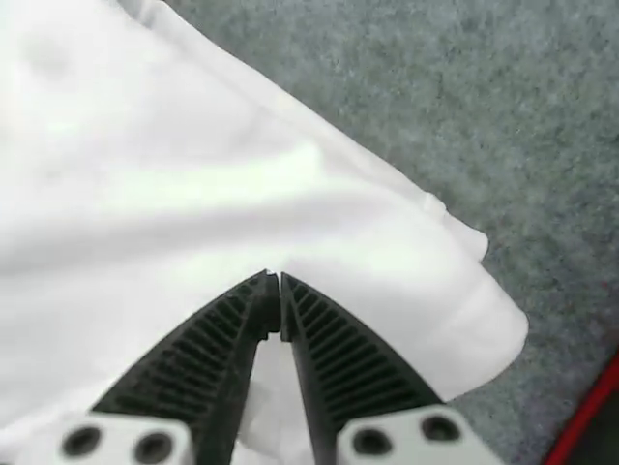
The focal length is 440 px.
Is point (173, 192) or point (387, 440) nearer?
point (387, 440)

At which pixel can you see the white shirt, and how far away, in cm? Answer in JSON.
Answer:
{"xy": [175, 194], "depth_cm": 13.7}

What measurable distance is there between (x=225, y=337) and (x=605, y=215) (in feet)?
0.46

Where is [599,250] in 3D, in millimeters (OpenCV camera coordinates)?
(106, 8, 158)

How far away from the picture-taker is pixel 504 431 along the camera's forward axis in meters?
0.17

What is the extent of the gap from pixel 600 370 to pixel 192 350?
0.520ft

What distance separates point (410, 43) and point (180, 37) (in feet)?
0.24

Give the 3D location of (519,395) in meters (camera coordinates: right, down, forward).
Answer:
(0.084, 0.065, 0.171)

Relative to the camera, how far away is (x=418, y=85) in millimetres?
145

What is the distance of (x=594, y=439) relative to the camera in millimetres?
149

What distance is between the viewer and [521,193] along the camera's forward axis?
0.15 m

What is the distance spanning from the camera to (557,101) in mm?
147

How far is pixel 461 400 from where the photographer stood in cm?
17.1

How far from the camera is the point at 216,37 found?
0.14 metres

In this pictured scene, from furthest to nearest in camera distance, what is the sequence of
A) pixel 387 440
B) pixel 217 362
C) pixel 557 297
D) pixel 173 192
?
pixel 557 297, pixel 173 192, pixel 217 362, pixel 387 440

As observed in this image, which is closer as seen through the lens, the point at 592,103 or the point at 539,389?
the point at 592,103

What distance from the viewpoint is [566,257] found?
15.9 cm
